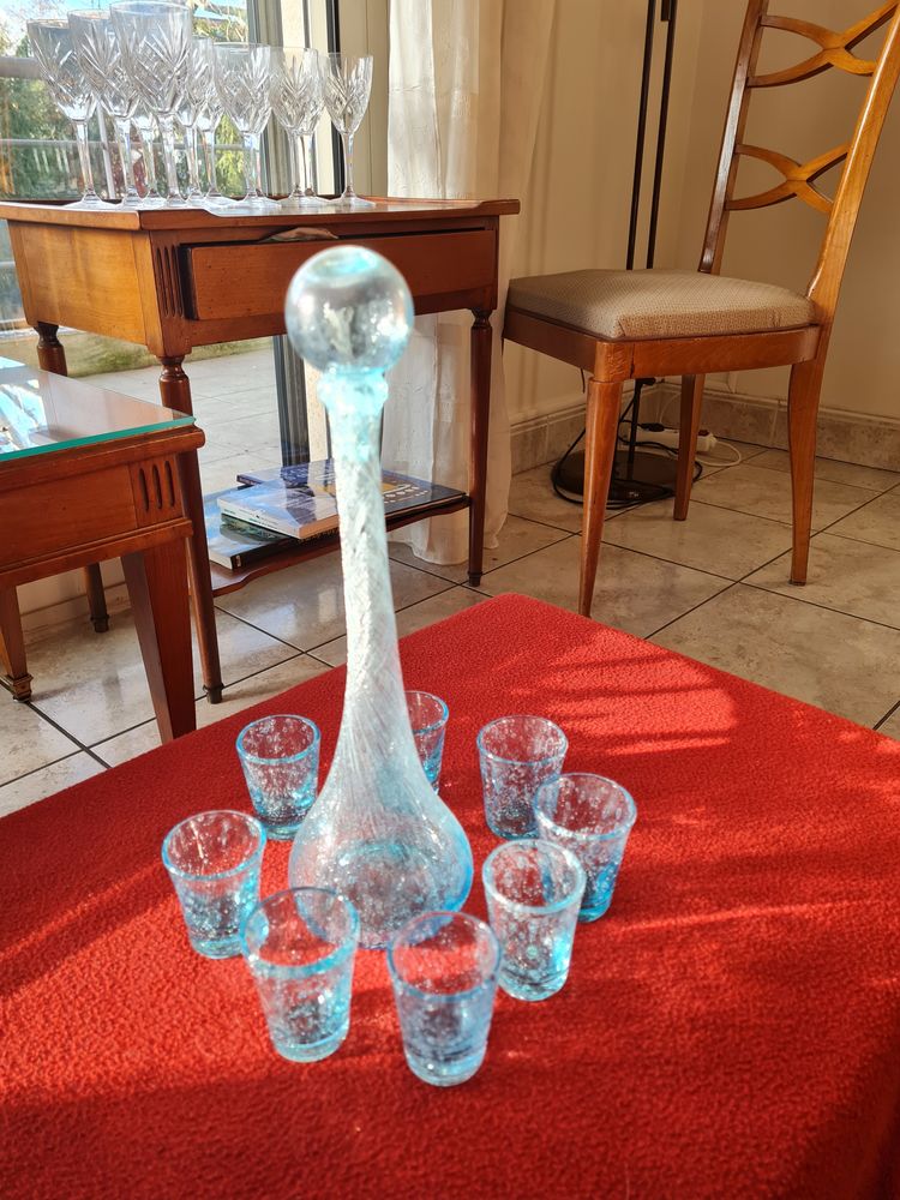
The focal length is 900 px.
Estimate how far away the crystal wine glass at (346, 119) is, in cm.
117.0
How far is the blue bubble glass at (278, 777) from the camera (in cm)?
53.4
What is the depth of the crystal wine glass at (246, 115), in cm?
110.3
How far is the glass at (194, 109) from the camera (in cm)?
108.9
